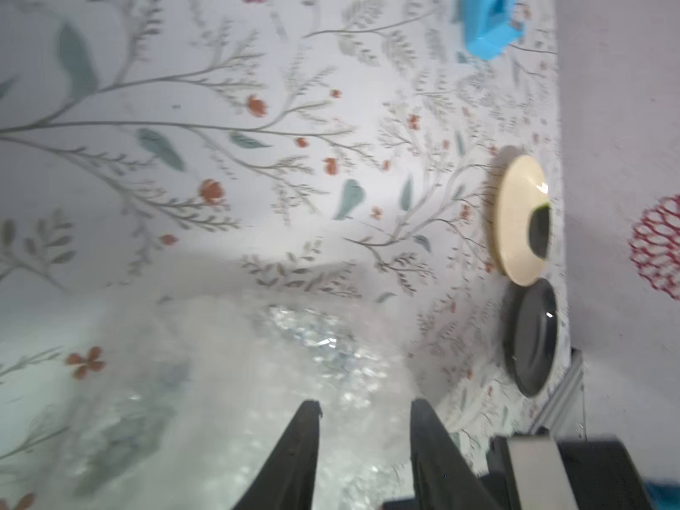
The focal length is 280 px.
gripper approach offset of the black plate at (533, 340) ... 26 centimeters
the black plate at (533, 340) offset left or right of the fingertips ... 23 centimeters to the right
